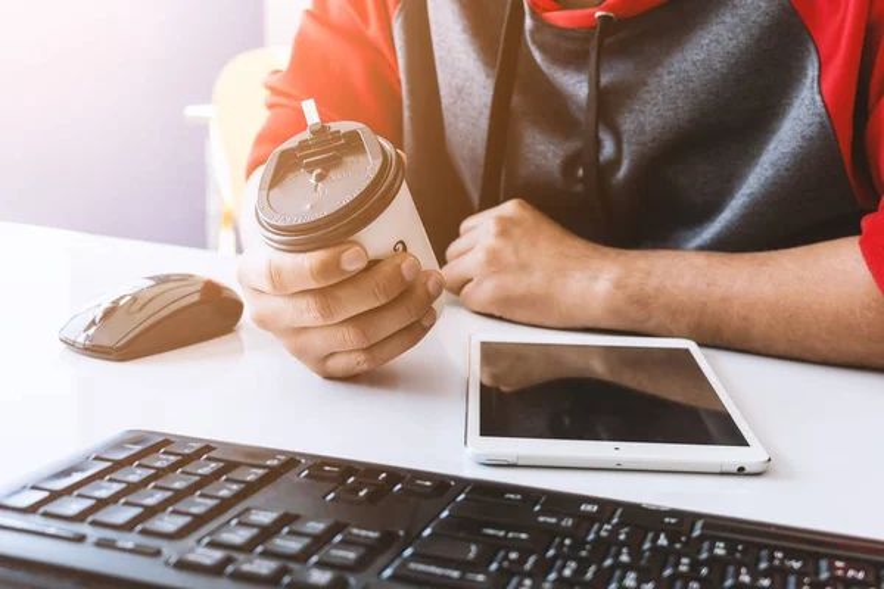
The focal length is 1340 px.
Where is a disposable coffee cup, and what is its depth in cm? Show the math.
Pixel: (341, 195)
Endpoints: (267, 161), (432, 246)
Apparent span = sqrt((432 - 267)^2 + (246 - 161)^2) = 186 px
True span: about 11.4 cm
Distance from the camera = focal length * true span / apparent span = 1340 * 11.4 / 186 = 82.1 cm
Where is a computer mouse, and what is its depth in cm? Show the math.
Pixel: (153, 317)
Endpoints: (59, 337), (240, 299)
Apparent span = sqrt((240 - 59)^2 + (337 - 299)^2) = 185 px
True span: about 13.1 cm
Distance from the camera = focal length * true span / apparent span = 1340 * 13.1 / 185 = 94.9 cm
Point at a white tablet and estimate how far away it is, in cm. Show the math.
Pixel: (604, 405)
Endpoints: (469, 388), (749, 429)
Apparent span = sqrt((749 - 469)^2 + (429 - 388)^2) = 283 px
True span: about 17.3 cm
Distance from the camera = focal length * true span / apparent span = 1340 * 17.3 / 283 = 81.9 cm
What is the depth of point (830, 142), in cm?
106.0
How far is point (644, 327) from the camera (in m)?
1.017
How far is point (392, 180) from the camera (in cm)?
81.4
